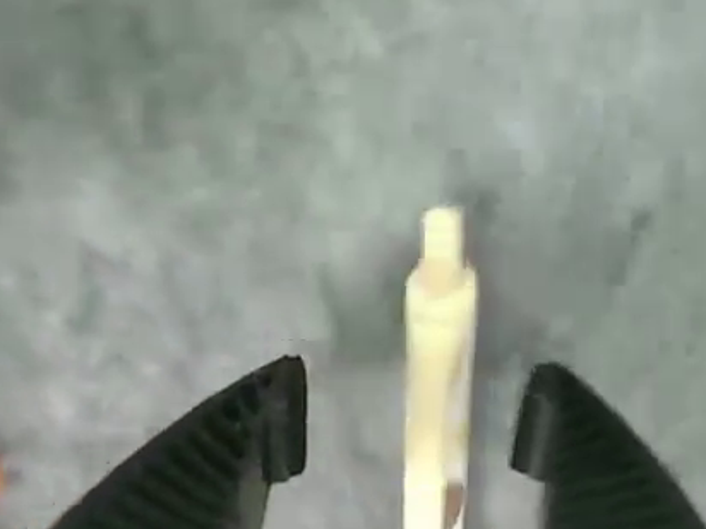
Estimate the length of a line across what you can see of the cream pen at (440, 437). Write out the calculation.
Actual size ≈ 1.1 cm
Opposite edges: (402, 437), (468, 438)
Apparent size = √((468 − 402)² + (438 − 437)²) = 66 px
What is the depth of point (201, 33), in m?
0.106
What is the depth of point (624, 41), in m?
0.104
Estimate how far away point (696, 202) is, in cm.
11.4
